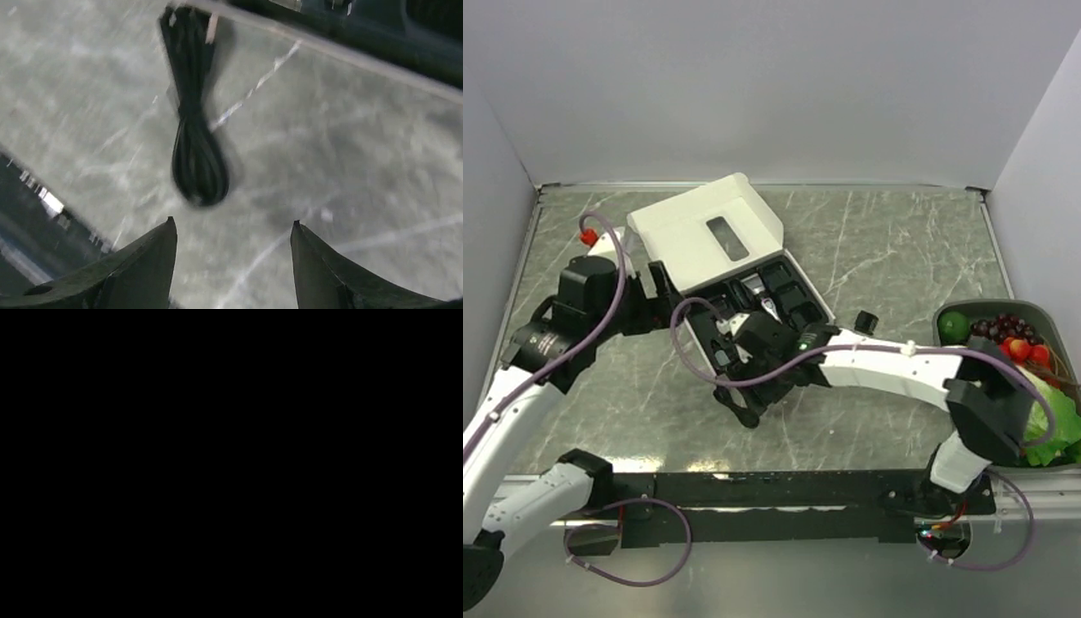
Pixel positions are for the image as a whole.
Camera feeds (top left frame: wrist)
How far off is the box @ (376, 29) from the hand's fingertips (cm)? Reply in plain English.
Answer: The straight-line distance between the gripper tips and the box @ (376, 29) is 10 centimetres.
